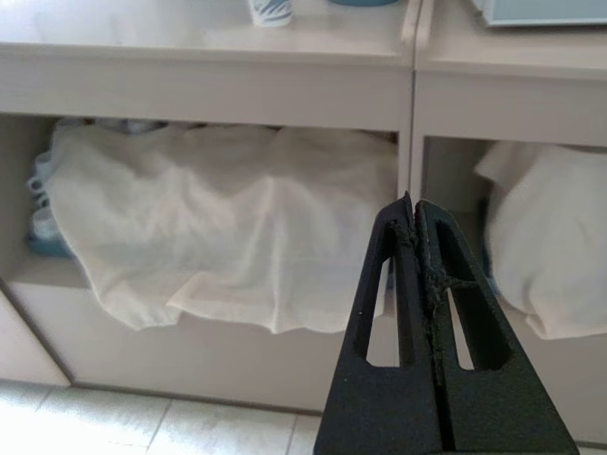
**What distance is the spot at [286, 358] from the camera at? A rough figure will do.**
I'd estimate 105 centimetres.

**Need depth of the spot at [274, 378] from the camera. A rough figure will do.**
Maybe 111 centimetres.

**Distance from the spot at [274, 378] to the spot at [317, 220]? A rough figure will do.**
Around 41 centimetres.

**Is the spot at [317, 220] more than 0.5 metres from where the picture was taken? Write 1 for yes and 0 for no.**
1

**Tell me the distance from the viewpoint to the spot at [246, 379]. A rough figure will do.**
114 centimetres.

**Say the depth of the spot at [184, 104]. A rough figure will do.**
Roughly 71 centimetres from the viewpoint.

